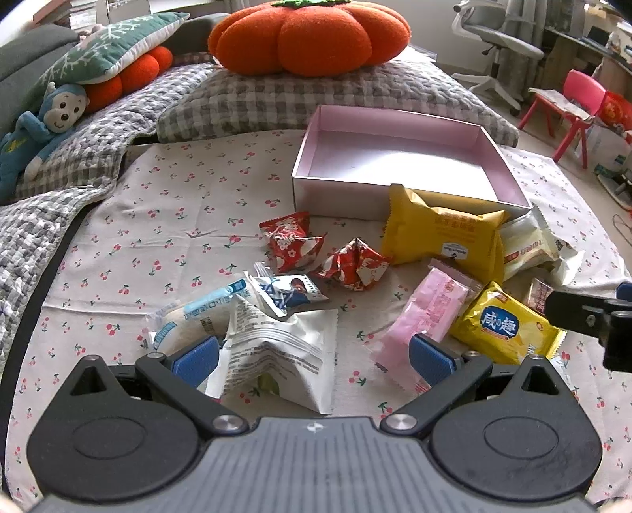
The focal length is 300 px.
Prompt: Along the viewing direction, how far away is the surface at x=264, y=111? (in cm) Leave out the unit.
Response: 40.7

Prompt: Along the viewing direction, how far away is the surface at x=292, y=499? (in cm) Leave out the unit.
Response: 3.8

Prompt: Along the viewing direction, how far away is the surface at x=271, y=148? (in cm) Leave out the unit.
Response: 38.7

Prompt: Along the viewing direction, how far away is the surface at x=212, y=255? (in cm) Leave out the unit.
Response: 27.9

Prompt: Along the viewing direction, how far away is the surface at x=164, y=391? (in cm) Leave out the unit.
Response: 6.9

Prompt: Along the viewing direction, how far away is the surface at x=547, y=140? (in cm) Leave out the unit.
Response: 115.1

